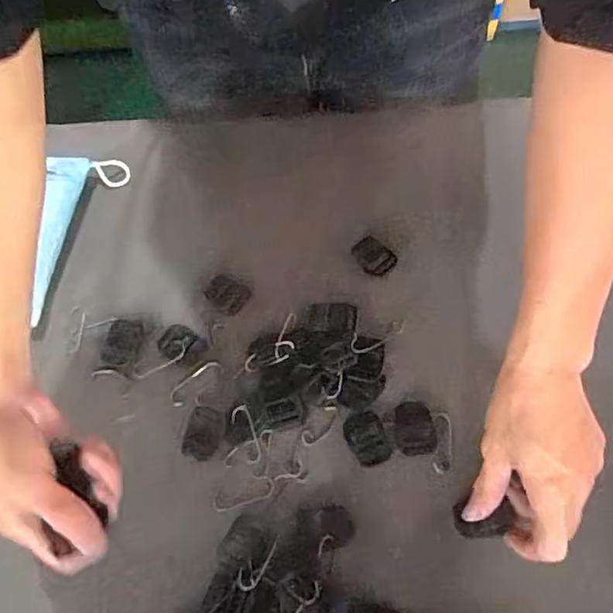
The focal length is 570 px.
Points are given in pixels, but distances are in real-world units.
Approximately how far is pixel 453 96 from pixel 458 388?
0.922 feet

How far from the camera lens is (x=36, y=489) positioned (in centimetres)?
32.3

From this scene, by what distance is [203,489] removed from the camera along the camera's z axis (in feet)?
1.364

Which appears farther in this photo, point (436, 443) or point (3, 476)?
point (436, 443)

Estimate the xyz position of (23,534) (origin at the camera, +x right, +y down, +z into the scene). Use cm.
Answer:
(-16.3, 13.2, 33.9)

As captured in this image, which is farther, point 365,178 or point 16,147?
point 365,178

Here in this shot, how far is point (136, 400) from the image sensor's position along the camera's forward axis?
45.1 cm

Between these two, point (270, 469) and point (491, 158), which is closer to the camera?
point (270, 469)

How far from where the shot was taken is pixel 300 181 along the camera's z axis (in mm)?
524

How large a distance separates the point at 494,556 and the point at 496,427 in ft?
0.306

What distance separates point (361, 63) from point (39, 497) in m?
0.383

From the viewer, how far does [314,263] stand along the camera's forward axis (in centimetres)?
48.5

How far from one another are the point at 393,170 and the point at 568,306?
9.46 inches

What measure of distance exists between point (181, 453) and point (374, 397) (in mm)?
149

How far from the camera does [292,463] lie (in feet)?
1.372

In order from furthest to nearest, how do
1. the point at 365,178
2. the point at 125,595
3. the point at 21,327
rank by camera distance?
the point at 365,178 → the point at 125,595 → the point at 21,327

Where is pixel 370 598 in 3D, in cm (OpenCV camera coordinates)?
(4.2, 18.8, 37.0)

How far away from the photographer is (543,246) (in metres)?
0.317

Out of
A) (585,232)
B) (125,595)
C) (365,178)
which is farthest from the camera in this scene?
(365,178)

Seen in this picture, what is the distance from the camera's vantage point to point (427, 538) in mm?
387

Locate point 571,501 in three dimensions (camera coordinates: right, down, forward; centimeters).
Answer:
(16.0, 11.7, 33.8)

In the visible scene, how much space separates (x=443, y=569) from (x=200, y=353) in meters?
0.237

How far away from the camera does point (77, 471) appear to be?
0.348m
